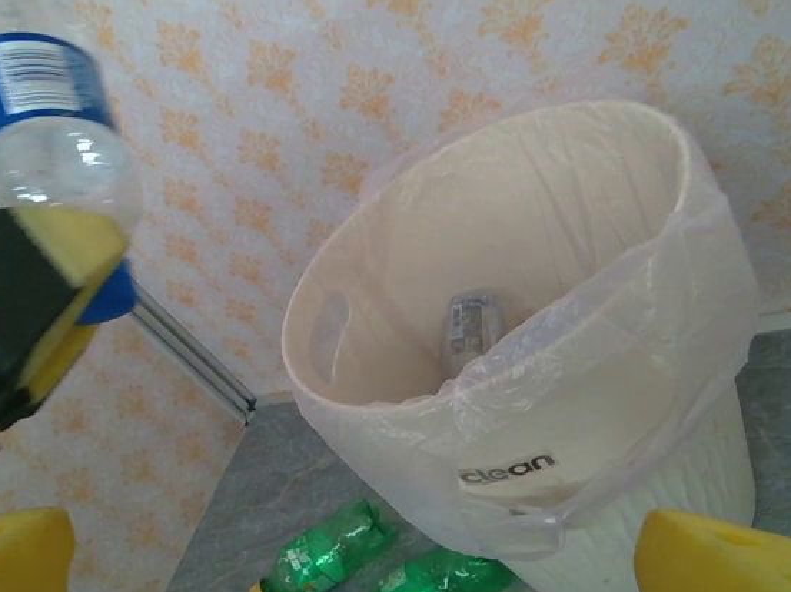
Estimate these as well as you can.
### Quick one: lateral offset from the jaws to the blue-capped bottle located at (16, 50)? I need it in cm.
The lateral offset of the blue-capped bottle located at (16, 50) from the gripper fingertips is 13.0 centimetres left.

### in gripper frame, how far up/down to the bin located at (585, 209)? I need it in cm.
For the arm to point straight at the bin located at (585, 209), its up/down shift in the tool frame is 3.4 centimetres down.

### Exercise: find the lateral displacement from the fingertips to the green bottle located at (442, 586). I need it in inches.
To line the gripper up with the green bottle located at (442, 586), it needs to move 2.9 inches right.

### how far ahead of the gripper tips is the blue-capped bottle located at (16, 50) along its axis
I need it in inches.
The axial distance from the jaws to the blue-capped bottle located at (16, 50) is 6.6 inches.

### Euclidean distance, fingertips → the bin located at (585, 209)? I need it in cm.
Right now, the bin located at (585, 209) is 39.7 centimetres from the gripper tips.

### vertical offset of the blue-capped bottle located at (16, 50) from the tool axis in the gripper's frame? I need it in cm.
The up/down offset of the blue-capped bottle located at (16, 50) from the tool axis, in the gripper frame, is 7.4 centimetres up.

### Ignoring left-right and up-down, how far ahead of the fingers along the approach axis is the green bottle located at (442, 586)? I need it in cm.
The approach-axis offset between the TCP and the green bottle located at (442, 586) is 25.3 centimetres.

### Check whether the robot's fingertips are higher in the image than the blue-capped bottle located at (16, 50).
No.

